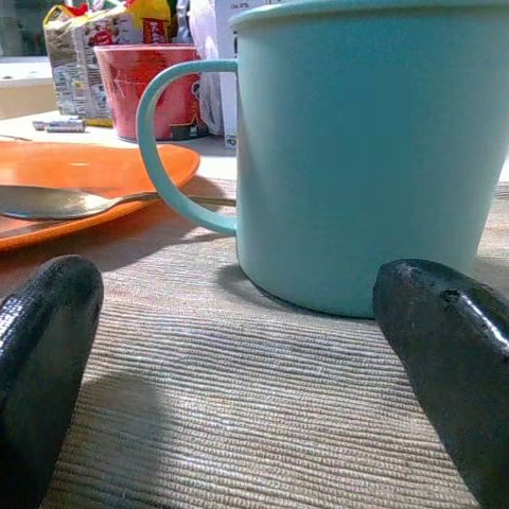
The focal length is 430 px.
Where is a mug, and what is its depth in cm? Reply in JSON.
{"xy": [380, 108], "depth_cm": 9.6}
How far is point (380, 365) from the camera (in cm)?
10.2
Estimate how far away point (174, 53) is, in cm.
36.4
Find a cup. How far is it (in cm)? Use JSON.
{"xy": [129, 68], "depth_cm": 37.7}
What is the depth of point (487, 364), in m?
0.07
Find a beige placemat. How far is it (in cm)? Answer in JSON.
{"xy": [226, 397], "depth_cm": 9.4}
